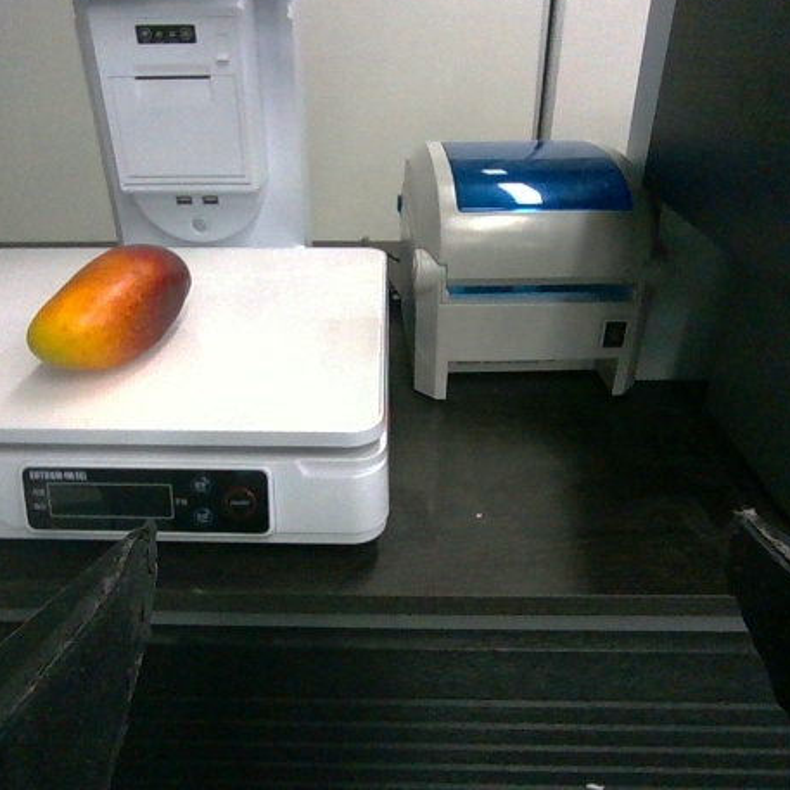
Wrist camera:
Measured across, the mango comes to 5.7 centimetres.
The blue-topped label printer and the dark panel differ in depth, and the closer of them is the dark panel.
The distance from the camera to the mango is 38.6 centimetres.
